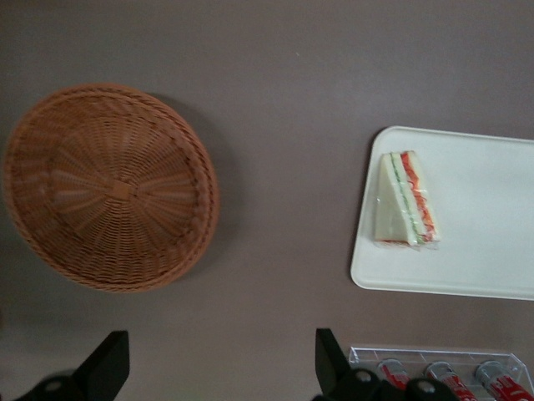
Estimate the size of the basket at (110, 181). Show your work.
True size: about 28.9 cm
Edges: (32, 109), (191, 267)
Size in pixels = sqrt((191 - 32)^2 + (267 - 109)^2) = 224 px
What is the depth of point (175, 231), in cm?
50.2
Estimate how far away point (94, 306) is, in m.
0.545
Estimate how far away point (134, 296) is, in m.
0.542
